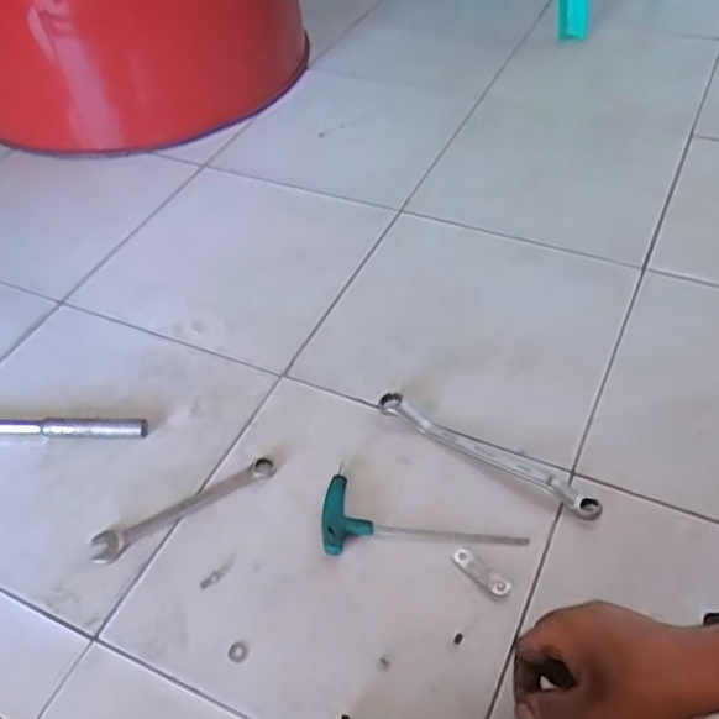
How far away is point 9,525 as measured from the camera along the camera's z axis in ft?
2.21

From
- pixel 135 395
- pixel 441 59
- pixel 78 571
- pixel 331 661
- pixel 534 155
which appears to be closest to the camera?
pixel 331 661

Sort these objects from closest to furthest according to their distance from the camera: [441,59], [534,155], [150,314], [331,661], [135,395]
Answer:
[331,661] < [135,395] < [150,314] < [534,155] < [441,59]

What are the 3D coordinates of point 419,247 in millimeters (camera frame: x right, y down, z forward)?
(70, -131, 876)

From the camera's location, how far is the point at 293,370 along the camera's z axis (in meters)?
0.78

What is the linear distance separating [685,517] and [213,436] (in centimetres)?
43.5

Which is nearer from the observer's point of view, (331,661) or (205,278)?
(331,661)

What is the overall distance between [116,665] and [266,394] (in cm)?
28.7

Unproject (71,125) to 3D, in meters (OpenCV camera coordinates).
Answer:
(-0.444, -0.360, 1.145)

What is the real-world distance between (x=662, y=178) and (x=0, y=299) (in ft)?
2.87

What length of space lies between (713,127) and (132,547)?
1.00 m

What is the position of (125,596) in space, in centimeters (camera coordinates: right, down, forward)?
(-19.5, 19.7, 62.1)

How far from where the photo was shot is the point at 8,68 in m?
1.06

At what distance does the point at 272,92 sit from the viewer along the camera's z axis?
51.47 inches

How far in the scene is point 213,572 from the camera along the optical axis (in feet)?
2.05

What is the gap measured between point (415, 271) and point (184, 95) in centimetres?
63.1

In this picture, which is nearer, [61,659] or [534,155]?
[61,659]

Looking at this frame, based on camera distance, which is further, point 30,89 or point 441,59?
point 441,59

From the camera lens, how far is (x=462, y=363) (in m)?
0.79

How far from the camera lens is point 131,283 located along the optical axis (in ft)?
2.99

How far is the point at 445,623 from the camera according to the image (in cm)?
58.6

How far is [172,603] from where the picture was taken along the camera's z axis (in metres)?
0.61

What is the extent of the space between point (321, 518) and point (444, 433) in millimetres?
149
